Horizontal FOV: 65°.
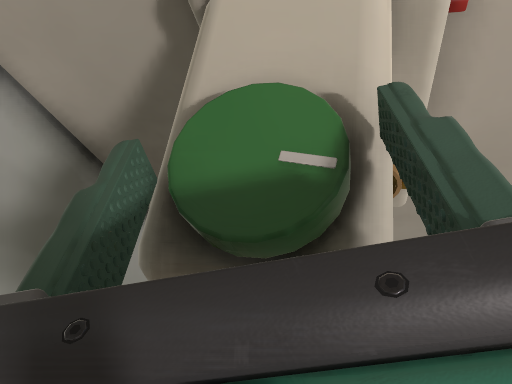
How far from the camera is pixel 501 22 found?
0.29m

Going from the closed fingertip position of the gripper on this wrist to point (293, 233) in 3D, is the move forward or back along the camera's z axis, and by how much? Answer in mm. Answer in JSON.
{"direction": "back", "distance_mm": 20}

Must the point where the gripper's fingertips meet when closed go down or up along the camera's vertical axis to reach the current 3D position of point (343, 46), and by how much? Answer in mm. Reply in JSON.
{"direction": "up", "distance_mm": 46}

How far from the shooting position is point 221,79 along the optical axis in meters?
0.19

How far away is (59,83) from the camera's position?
0.43m

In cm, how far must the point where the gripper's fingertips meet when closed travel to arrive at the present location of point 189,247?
5.0

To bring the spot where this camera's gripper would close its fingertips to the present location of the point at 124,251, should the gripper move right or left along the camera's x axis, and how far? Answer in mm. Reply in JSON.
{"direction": "left", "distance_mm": 42}

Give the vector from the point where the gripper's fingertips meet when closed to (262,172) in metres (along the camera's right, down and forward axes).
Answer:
(0.001, 0.014, -0.011)

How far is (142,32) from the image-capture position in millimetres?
349

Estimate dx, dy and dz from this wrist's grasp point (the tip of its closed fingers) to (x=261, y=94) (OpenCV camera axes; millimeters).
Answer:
(1, -17, 6)

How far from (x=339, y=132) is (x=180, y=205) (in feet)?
0.20

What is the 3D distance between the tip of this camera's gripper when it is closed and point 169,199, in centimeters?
4.8

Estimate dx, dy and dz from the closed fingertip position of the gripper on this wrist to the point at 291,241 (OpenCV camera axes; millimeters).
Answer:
(11, 37, -16)

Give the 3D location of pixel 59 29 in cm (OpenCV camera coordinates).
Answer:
(-17.5, -14.5, 36.0)

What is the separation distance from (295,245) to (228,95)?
0.215 ft

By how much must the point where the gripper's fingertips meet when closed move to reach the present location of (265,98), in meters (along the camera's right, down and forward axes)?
(0.003, -0.015, 0.005)

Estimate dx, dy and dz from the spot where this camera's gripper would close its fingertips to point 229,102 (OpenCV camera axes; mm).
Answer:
(-11, -14, 8)

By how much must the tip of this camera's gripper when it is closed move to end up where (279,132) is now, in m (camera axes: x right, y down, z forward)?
(0.008, -0.001, -0.004)

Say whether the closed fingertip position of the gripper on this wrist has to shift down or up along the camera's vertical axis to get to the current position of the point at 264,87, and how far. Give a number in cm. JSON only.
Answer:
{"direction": "up", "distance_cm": 2.0}

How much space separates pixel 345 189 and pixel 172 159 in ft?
0.21
